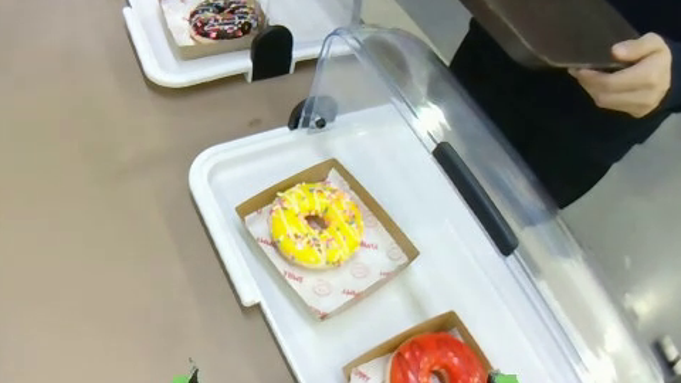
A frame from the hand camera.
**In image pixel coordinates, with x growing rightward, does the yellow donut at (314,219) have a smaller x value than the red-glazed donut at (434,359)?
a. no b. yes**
b.

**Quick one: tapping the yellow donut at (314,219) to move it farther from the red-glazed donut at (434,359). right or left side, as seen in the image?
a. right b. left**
a.

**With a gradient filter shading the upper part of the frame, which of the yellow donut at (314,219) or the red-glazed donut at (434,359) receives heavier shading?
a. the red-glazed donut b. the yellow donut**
b.

